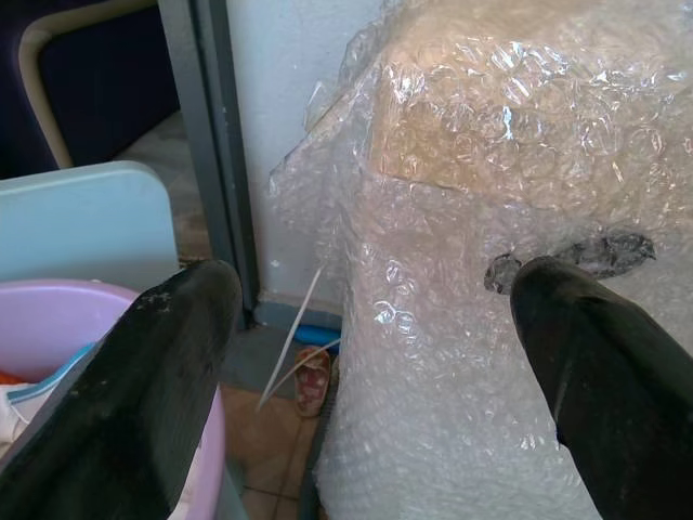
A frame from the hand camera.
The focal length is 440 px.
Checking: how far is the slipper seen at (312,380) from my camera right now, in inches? 35.7 inches
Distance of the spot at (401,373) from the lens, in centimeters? 20.6 centimeters
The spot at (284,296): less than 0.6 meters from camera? No
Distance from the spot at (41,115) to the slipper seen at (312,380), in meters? 0.927 meters
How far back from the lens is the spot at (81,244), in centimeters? 40.0 centimeters
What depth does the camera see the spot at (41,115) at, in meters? 1.073 meters
